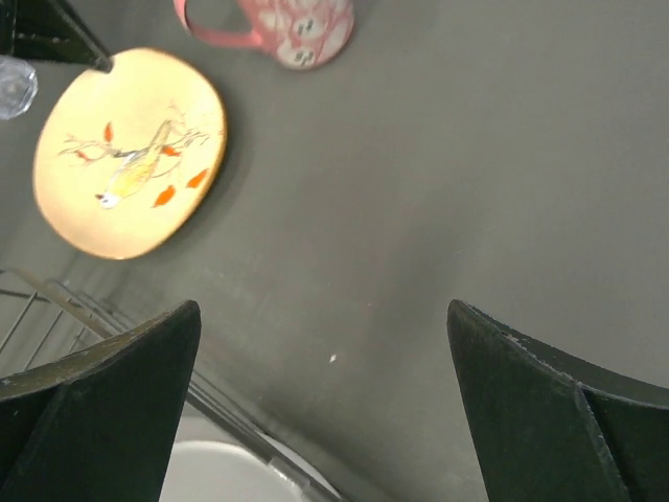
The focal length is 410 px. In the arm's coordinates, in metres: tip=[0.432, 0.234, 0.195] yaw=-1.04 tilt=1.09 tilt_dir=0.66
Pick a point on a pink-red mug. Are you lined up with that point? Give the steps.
Pink-red mug: at (303, 31)
Where the gripper would land, going straight down: (384, 325)
Gap right in the image ≈ -0.051 m
Gap up in the image ≈ 0.226 m
Image right, in the arm's axes = (cos(yaw), sin(yaw)) = (cos(-1.04), sin(-1.04)) = (0.506, -0.862)
Image up, in the arm's axes = (-sin(yaw), cos(yaw)) = (0.862, 0.506)
Move = gap right * image right + gap up * image up = -0.051 * (0.506, -0.862) + 0.226 * (0.862, 0.506) = (0.169, 0.158) m
Goal = tip + move = (0.432, 0.234) + (0.169, 0.158) = (0.601, 0.392) m
Length of the move = sqrt(0.169^2 + 0.158^2) = 0.231 m
Lined up (within 0.02 m)? 0.231 >= 0.02, so no
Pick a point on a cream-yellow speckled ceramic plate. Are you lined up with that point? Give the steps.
Cream-yellow speckled ceramic plate: at (129, 156)
Where the gripper would land, going straight down: (384, 325)
Gap right in the image ≈ -0.239 m
Gap up in the image ≈ 0.160 m
Image right, in the arm's axes = (cos(yaw), sin(yaw)) = (cos(-1.04), sin(-1.04)) = (0.506, -0.862)
Image up, in the arm's axes = (-sin(yaw), cos(yaw)) = (0.862, 0.506)
Move = gap right * image right + gap up * image up = -0.239 * (0.506, -0.862) + 0.160 * (0.862, 0.506) = (0.017, 0.287) m
Goal = tip + move = (0.432, 0.234) + (0.017, 0.287) = (0.449, 0.521) m
Length of the move = sqrt(0.017^2 + 0.287^2) = 0.288 m
Lined up (within 0.02 m)? 0.288 >= 0.02, so no
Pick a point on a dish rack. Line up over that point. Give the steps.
Dish rack: at (56, 321)
Where the gripper would land, going straight down: (384, 325)
Gap right in the image ≈ -0.317 m
Gap up in the image ≈ 0.005 m
Image right, in the arm's axes = (cos(yaw), sin(yaw)) = (cos(-1.04), sin(-1.04)) = (0.506, -0.862)
Image up, in the arm's axes = (-sin(yaw), cos(yaw)) = (0.862, 0.506)
Move = gap right * image right + gap up * image up = -0.317 * (0.506, -0.862) + 0.005 * (0.862, 0.506) = (-0.156, 0.276) m
Goal = tip + move = (0.432, 0.234) + (-0.156, 0.276) = (0.276, 0.510) m
Length of the move = sqrt((-0.156)^2 + 0.276^2) = 0.317 m
Already lined up (within 0.02 m)? 0.317 >= 0.02, so no
